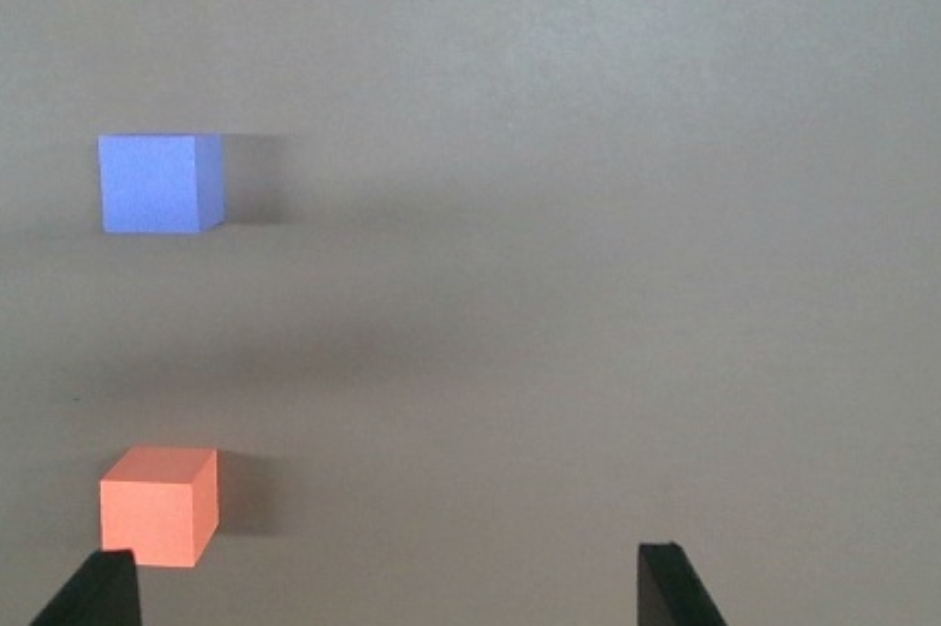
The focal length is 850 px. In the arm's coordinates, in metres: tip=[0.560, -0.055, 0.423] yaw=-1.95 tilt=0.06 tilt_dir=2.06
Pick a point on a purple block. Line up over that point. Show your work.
Purple block: at (158, 182)
Spot straight below the gripper: (448, 238)
Offset right in the image ≈ -0.175 m
Offset up in the image ≈ 0.045 m
Image right, in the arm's axes = (cos(yaw), sin(yaw)) = (cos(-1.95), sin(-1.95)) = (-0.370, -0.929)
Image up, in the arm's axes = (-sin(yaw), cos(yaw)) = (0.929, -0.370)
Move = offset right * image right + offset up * image up = -0.175 * (-0.370, -0.929) + 0.045 * (0.929, -0.370) = (0.107, 0.146) m
Target = tip + move = (0.560, -0.055) + (0.107, 0.146) = (0.667, 0.091) m
Distance to move = sqrt(0.107^2 + 0.146^2) = 0.181 m
Lined up before the move (within 0.02 m)? 0.181 >= 0.02, so no
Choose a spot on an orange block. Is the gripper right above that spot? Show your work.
Orange block: at (158, 506)
Spot straight below the gripper: (448, 238)
Offset right in the image ≈ -0.192 m
Offset up in the image ≈ -0.170 m
Image right, in the arm's axes = (cos(yaw), sin(yaw)) = (cos(-1.95), sin(-1.95)) = (-0.370, -0.929)
Image up, in the arm's axes = (-sin(yaw), cos(yaw)) = (0.929, -0.370)
Move = offset right * image right + offset up * image up = -0.192 * (-0.370, -0.929) + (-0.170) * (0.929, -0.370) = (-0.087, 0.241) m
Target = tip + move = (0.560, -0.055) + (-0.087, 0.241) = (0.473, 0.186) m
Distance to move = sqrt((-0.087)^2 + 0.241^2) = 0.256 m
Lined up (within 0.02 m)? 0.256 >= 0.02, so no
